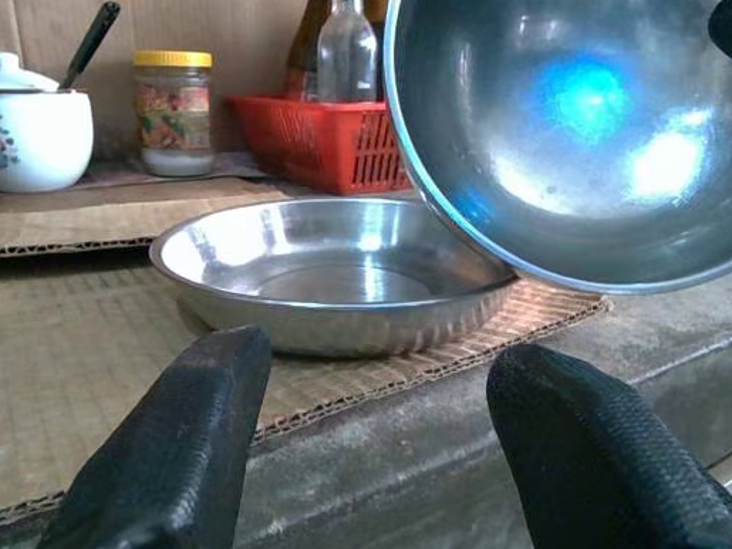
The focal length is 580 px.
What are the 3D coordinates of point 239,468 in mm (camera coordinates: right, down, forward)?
(-17, 27, 78)

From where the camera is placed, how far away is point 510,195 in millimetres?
234

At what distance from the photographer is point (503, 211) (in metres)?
0.229

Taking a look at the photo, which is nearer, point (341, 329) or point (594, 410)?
point (594, 410)

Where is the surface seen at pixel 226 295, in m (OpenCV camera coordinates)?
(-0.047, 0.007, 0.194)

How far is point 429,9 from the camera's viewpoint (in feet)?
0.699

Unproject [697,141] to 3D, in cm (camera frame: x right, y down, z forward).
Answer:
(12.5, -5.0, 22.7)

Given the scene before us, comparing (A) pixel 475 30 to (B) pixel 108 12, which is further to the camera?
(B) pixel 108 12

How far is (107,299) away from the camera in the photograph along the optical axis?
0.259 metres

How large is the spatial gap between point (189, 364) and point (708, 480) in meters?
0.064

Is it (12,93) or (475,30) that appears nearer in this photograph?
(475,30)

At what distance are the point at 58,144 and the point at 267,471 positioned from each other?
419mm

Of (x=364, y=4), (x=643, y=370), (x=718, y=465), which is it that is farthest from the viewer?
(x=364, y=4)

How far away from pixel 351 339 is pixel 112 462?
0.136 m

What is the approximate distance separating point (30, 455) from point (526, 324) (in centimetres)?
17.5

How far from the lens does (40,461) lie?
0.479ft

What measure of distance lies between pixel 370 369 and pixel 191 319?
8.7 cm

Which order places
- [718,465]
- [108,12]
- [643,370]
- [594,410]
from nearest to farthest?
[594,410] < [643,370] < [718,465] < [108,12]

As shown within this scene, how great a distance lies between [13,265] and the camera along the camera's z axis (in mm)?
296

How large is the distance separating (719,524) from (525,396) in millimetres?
35

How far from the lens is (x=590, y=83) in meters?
0.232

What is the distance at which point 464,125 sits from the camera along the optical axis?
0.231 metres

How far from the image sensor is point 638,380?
0.219 m
